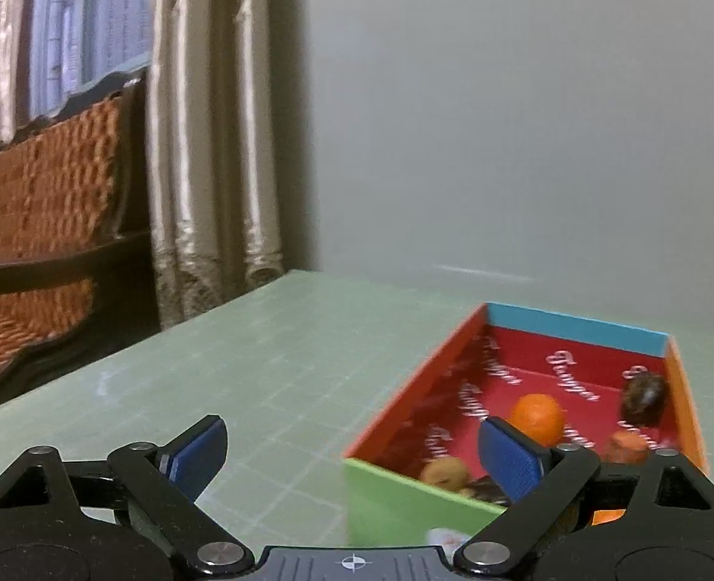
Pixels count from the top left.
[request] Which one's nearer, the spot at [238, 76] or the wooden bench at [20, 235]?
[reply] The spot at [238, 76]
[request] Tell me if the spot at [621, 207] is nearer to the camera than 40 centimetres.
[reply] No
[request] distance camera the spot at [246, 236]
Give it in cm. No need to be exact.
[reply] 71 centimetres
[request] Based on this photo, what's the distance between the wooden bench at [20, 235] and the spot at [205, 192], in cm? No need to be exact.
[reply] 75 centimetres
